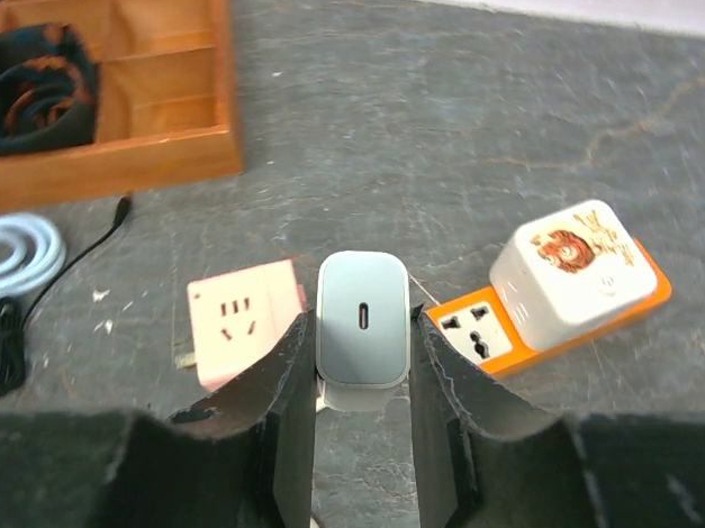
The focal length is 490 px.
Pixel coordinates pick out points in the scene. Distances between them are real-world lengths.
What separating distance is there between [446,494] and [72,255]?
0.357 m

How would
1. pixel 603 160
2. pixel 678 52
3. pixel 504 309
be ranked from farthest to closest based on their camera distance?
pixel 678 52, pixel 603 160, pixel 504 309

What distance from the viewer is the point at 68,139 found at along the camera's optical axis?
32.7 centimetres

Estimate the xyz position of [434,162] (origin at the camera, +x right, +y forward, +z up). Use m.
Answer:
(0.064, 0.377, 0.079)

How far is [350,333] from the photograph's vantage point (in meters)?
0.139

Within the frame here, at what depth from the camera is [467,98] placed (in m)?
0.407

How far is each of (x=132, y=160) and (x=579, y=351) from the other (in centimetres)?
32.7

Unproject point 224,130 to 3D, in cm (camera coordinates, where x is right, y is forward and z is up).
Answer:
(-8.7, 33.6, 9.1)

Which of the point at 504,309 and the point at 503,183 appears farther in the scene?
the point at 503,183

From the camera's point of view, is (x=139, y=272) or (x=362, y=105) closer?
(x=139, y=272)

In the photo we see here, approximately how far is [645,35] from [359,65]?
268 millimetres

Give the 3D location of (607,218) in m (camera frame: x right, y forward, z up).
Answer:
(0.130, 0.242, 0.023)

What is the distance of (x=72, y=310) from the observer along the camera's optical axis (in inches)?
13.02

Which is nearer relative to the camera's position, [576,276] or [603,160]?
[576,276]

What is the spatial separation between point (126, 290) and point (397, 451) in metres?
0.209

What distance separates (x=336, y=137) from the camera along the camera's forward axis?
15.41 inches

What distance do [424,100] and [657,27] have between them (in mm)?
243

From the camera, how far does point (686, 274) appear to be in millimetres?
326

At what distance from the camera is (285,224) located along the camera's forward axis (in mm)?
356

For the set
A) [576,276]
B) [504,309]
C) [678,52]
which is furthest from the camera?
[678,52]

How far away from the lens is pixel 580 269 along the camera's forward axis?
0.754 feet

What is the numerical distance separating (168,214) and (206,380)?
0.163m

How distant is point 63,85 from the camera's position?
1.189 feet
